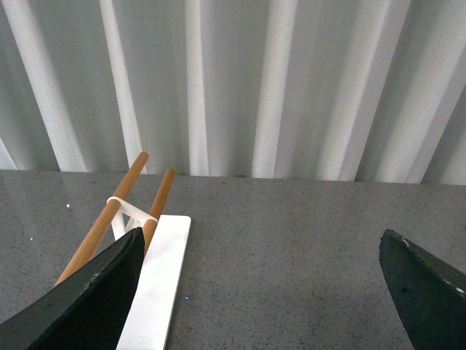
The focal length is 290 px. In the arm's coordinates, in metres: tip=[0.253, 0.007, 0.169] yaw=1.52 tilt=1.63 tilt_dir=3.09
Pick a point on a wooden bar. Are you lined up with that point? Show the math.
Wooden bar: pixel (91, 240)
Where the gripper would land if lowered vertically: below the picture
Error right in the picture ≈ -0.141 m
Error up in the picture ≈ 0.143 m
Picture right, in the arm's axes = (cos(yaw), sin(yaw)) = (cos(1.52), sin(1.52)) = (0.051, 0.999)
Picture up, in the arm's axes = (-sin(yaw), cos(yaw)) = (-0.999, 0.051)
Move = error right * picture right + error up * picture up = -0.141 * (0.051, 0.999) + 0.143 * (-0.999, 0.051) = (-0.150, -0.134) m
Goal = tip + move = (0.253, 0.007) + (-0.150, -0.134) = (0.103, -0.127) m
Length of the move = sqrt((-0.150)^2 + (-0.134)^2) = 0.201 m
Lined up (within 0.02 m)? 0.201 >= 0.02, so no
